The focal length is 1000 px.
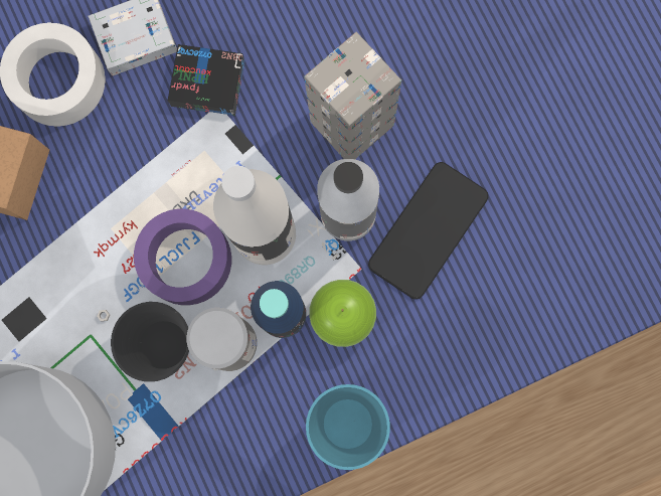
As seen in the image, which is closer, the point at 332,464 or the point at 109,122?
the point at 332,464

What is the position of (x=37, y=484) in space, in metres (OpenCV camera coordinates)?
(-0.343, 0.277, 1.174)

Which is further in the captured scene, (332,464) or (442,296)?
(442,296)

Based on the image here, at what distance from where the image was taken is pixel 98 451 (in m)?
1.090

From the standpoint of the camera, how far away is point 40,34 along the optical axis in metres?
1.210

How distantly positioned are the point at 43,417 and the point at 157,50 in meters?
0.461

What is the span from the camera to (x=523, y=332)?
1196mm

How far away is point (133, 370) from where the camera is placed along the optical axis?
1130 mm

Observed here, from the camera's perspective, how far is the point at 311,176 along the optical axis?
1.228 metres

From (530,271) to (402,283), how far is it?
0.508ft

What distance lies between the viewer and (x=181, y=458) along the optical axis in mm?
1182

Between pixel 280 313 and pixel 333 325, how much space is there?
9.5 centimetres

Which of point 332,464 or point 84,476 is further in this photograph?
point 84,476

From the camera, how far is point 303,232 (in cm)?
121.6

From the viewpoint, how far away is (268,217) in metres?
1.005

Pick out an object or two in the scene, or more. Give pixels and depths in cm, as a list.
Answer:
- can (221, 339): 107.7 cm
- box (132, 33): 122.9 cm

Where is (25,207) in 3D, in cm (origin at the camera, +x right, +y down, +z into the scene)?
(-36.8, -4.9, 120.9)

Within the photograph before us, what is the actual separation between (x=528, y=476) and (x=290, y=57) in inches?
43.07
